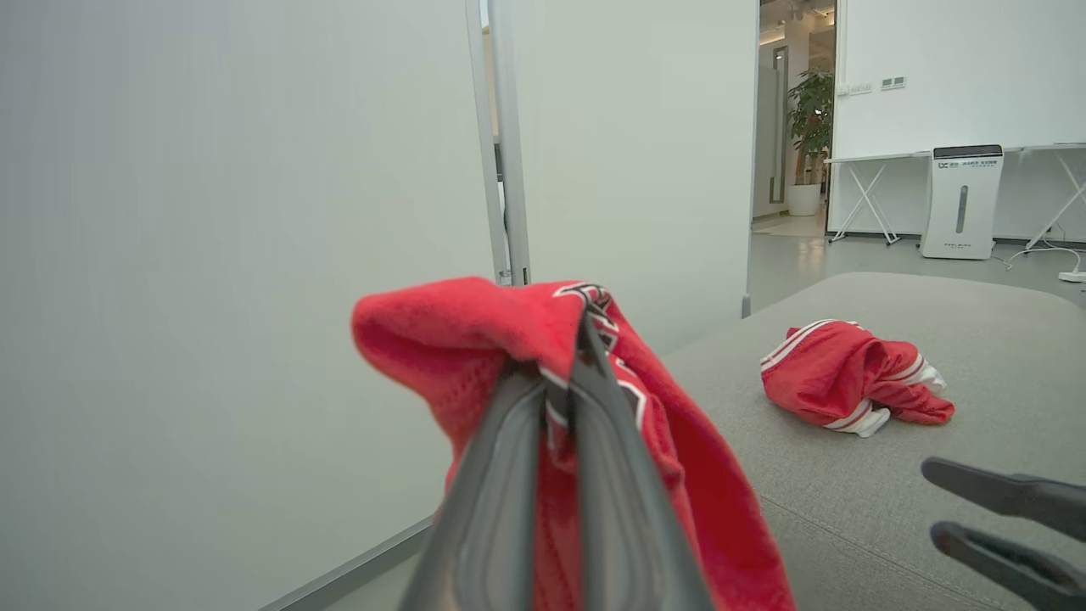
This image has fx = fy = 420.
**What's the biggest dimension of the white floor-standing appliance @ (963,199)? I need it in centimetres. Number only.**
65.0

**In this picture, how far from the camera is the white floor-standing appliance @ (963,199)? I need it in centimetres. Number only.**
230.3

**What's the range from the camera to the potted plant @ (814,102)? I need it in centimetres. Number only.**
399.7

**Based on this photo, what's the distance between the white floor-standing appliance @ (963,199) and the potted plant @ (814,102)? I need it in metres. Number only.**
2.170

